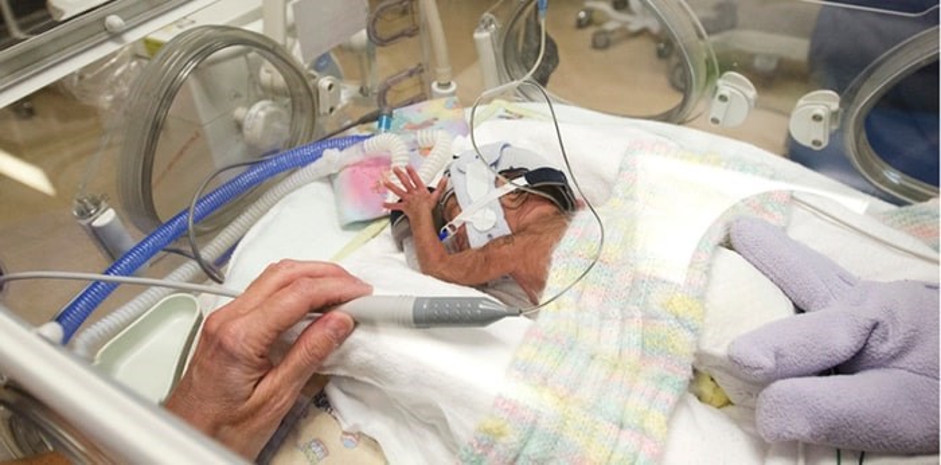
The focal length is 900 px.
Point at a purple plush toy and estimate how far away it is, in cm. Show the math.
Position in the image: (842, 346)
Opposite edges: (731, 227), (925, 450)
Span in the image = sqrt((925 - 731)^2 + (450 - 227)^2) = 296 px
Physical span: about 19.0 cm
Distance = focal length * physical span / span in the image = 900 * 19.0 / 296 = 57.8 cm
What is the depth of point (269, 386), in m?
0.62
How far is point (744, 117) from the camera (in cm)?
85.2
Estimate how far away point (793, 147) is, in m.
0.82
